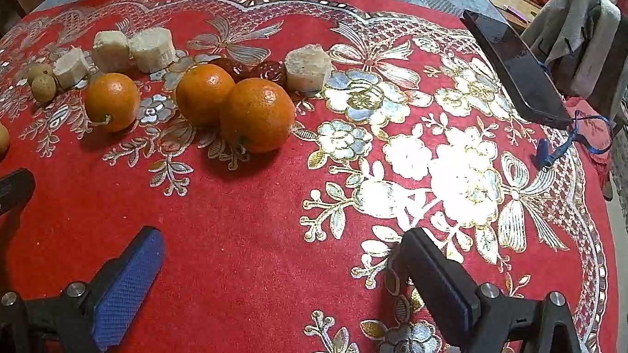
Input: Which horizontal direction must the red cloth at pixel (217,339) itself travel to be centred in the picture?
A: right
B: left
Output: A
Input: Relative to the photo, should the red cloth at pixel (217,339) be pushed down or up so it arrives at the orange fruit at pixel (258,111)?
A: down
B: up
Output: B
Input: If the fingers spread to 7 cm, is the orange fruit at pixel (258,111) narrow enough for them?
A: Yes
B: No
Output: A
